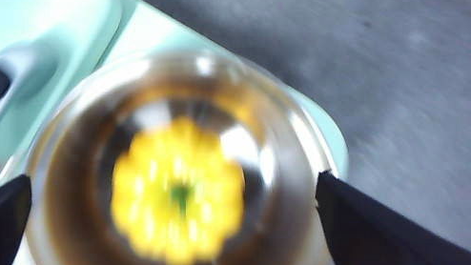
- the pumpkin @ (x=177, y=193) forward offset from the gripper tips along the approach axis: 94 mm
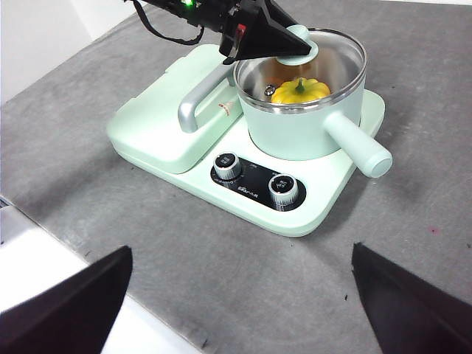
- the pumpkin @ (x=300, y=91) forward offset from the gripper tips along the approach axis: 329 mm
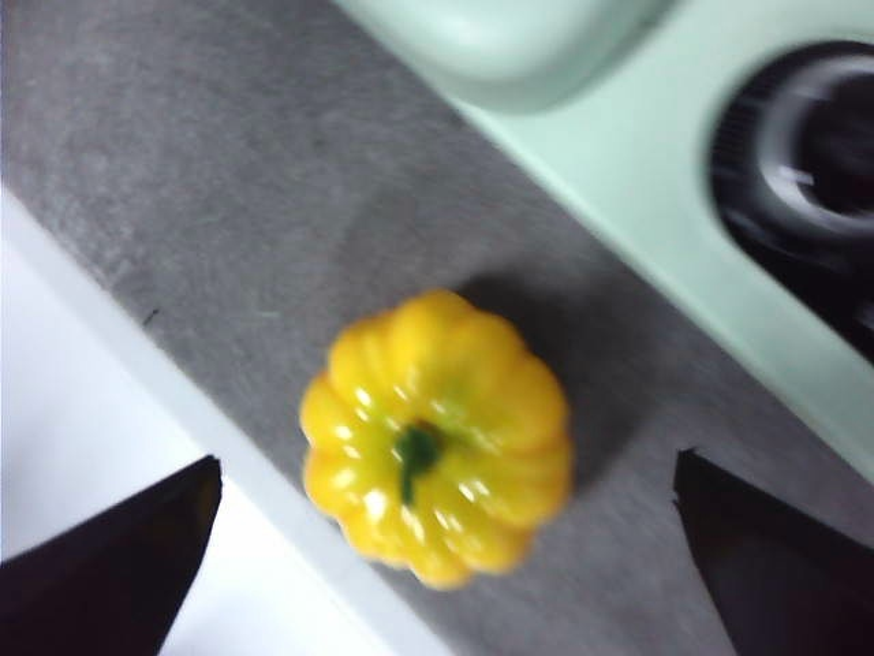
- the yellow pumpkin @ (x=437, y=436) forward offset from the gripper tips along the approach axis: 43 mm
